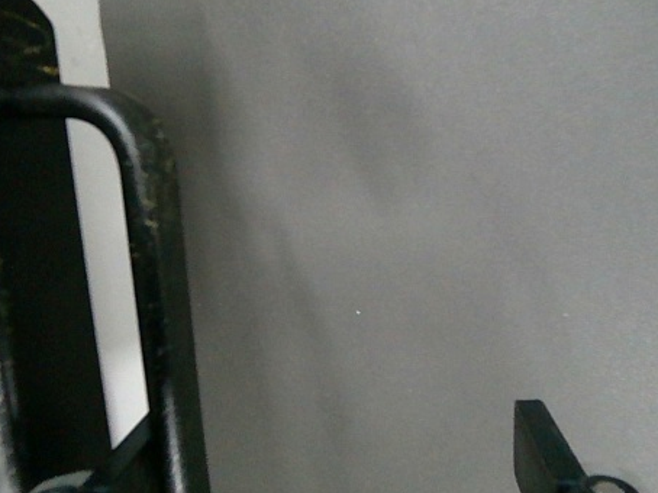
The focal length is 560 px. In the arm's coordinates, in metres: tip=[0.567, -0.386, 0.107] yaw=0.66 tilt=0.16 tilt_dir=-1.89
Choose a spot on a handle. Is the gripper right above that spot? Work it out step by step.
Handle: at (152, 309)
Where the gripper would land: (398, 311)
Offset right in the picture: about -0.031 m
Offset up in the picture: about 0.055 m
Picture right, in the arm's axes = (cos(yaw), sin(yaw)) = (cos(0.66), sin(0.66)) = (0.790, 0.613)
Picture up, in the arm's axes = (-sin(yaw), cos(yaw)) = (-0.613, 0.790)
Move = offset right * picture right + offset up * picture up = -0.031 * (0.790, 0.613) + 0.055 * (-0.613, 0.790) = (-0.058, 0.024) m
New position = tip + move = (0.567, -0.386) + (-0.058, 0.024) = (0.509, -0.362) m
Length of the move = sqrt((-0.058)^2 + 0.024^2) = 0.063 m
Lined up (within 0.02 m)? 0.063 >= 0.02, so no
